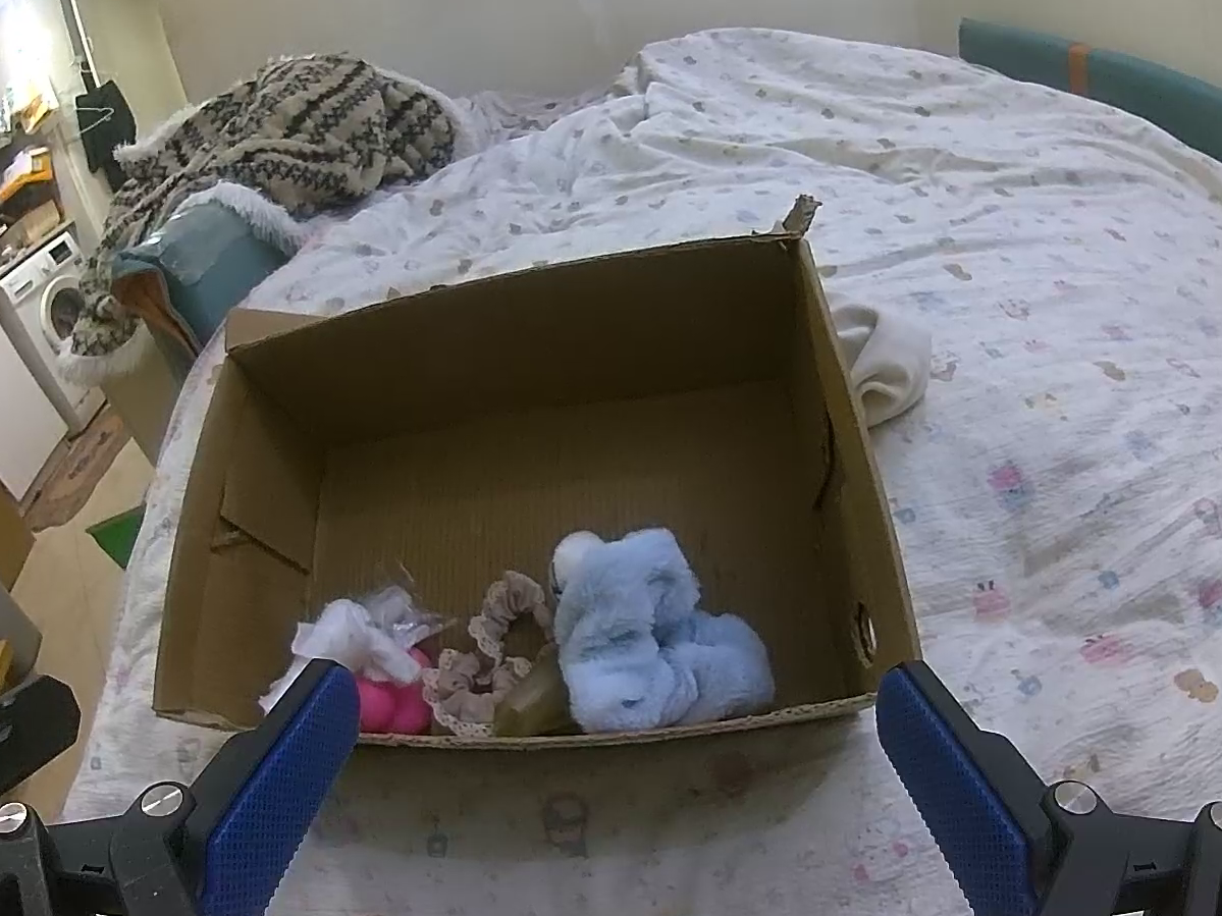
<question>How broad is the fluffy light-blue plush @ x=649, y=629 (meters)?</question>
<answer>0.075 m.</answer>
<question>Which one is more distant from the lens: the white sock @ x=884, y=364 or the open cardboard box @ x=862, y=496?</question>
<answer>The white sock.</answer>
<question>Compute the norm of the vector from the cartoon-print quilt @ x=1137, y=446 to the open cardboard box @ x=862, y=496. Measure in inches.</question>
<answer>9.5 in.</answer>
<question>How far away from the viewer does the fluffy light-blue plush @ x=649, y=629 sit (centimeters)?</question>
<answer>22.2 cm.</answer>
